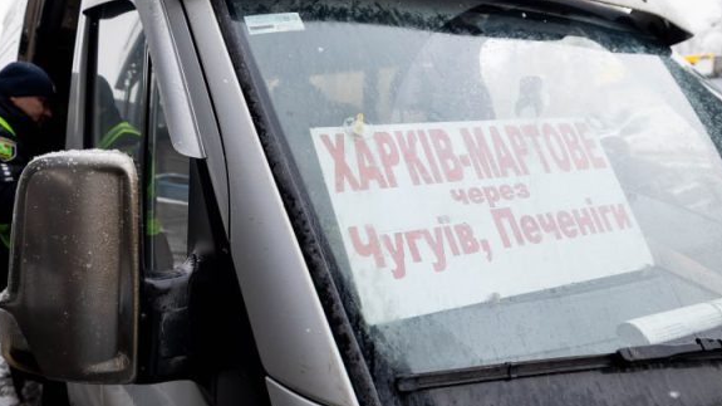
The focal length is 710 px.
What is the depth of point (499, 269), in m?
1.39
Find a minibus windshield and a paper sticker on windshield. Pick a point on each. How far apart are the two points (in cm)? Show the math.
Minibus windshield: at (529, 175), depth ≈ 151.1 cm
Paper sticker on windshield: at (474, 210), depth ≈ 143.1 cm
Gap across the image ≈ 16.0 cm
Depth gap = 151.1 - 143.1 = 8.0 cm
Distance = √(gap across the image² + depth gap²) = √(16.0² + 8.0²) = 17.9 cm
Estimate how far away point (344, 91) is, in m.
1.47
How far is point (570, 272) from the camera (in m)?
1.44
